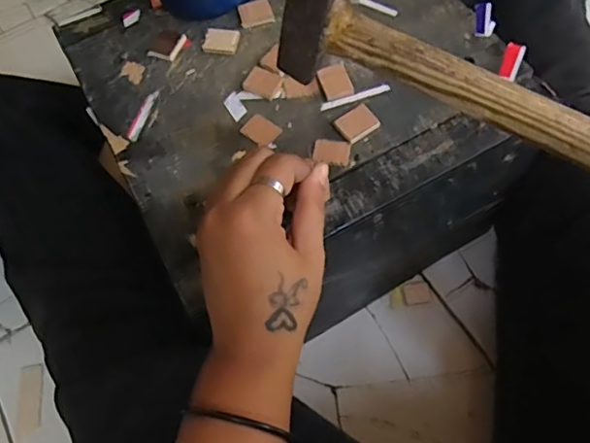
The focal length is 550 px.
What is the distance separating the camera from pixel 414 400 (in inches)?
19.12

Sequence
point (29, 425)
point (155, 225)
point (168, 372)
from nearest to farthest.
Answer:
point (155, 225) < point (168, 372) < point (29, 425)

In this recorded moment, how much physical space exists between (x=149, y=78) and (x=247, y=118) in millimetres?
85

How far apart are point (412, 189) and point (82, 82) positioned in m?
0.253

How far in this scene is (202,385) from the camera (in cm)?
27.2

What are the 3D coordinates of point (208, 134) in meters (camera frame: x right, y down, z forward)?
(-0.060, -0.060, 0.379)

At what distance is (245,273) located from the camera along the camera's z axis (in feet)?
0.900

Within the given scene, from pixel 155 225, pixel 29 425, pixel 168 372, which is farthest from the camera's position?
pixel 29 425

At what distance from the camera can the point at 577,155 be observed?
0.199 metres

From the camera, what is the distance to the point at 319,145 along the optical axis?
14.24 inches

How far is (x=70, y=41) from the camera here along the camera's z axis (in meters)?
0.429

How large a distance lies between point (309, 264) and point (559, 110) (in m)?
0.145

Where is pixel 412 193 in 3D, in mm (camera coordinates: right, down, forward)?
(76, -18, 353)

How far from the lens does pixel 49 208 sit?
495 millimetres

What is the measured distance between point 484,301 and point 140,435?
1.081 ft

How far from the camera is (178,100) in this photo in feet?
1.290

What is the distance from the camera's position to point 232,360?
274 mm

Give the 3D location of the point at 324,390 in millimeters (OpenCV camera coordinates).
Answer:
(27, 151, 492)

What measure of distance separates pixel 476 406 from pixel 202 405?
0.305 metres

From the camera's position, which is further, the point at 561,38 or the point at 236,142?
the point at 561,38

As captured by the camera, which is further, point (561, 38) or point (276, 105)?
point (561, 38)

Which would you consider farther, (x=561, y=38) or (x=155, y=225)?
(x=561, y=38)

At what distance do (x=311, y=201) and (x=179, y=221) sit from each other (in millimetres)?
95
